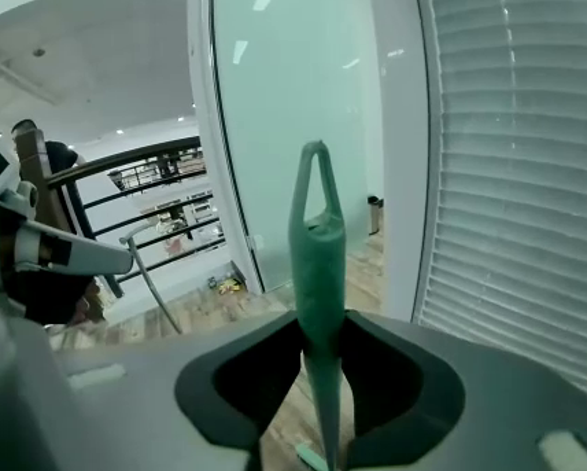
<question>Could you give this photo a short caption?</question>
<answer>Gripper holding a green looped tool</answer>
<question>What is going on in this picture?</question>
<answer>A black two-fingered gripper holds a slim green object with a loop at its end, in front of a frosted glass door, window blinds and a black railing.</answer>
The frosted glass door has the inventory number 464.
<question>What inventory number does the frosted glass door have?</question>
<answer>464</answer>
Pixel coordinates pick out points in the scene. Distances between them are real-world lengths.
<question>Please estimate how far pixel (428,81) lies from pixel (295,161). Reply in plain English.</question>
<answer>The straight-line distance between pixel (428,81) and pixel (295,161) is 100.7 centimetres.</answer>
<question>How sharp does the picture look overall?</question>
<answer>It looks rather soft, with smeared detail and blur toward the edges.</answer>
